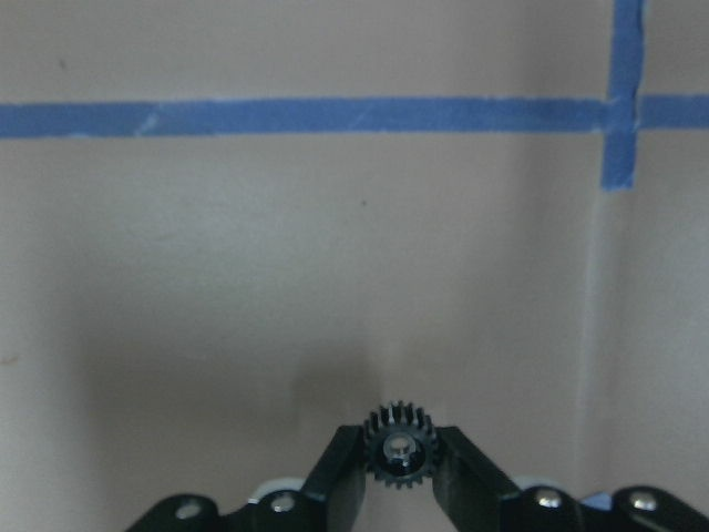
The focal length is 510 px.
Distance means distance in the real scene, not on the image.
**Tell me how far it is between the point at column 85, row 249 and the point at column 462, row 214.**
0.118 meters.

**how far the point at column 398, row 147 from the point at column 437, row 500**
0.097 meters.

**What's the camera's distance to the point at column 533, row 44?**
0.150 meters.

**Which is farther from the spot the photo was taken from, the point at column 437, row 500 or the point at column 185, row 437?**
The point at column 185, row 437.

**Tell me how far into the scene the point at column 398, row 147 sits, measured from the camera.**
0.155 meters.

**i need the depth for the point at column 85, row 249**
0.160 meters.

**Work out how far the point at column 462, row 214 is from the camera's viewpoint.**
0.158 meters.

